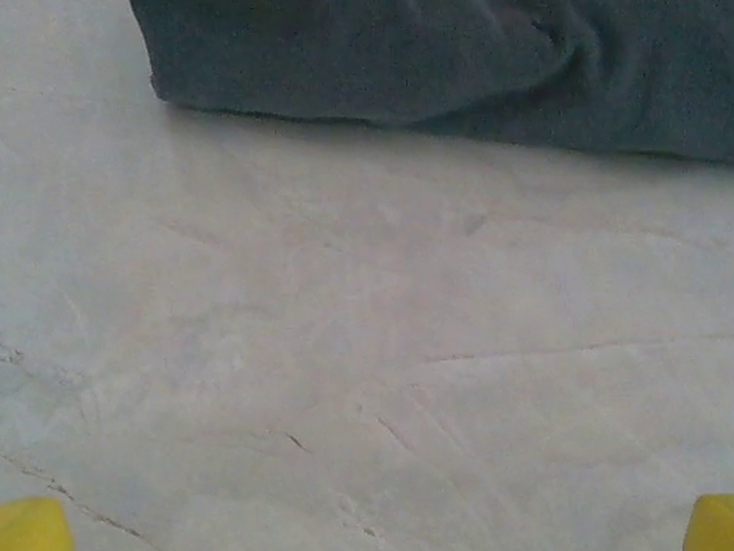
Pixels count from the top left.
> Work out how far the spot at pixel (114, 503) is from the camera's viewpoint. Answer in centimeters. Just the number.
13.6
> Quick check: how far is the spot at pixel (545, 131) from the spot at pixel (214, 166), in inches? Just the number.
4.3
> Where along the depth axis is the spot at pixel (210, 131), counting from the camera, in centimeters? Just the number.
21.5
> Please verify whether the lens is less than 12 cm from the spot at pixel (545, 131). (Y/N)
N
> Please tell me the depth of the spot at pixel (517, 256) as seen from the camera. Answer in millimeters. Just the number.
186
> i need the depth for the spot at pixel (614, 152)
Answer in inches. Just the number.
8.5
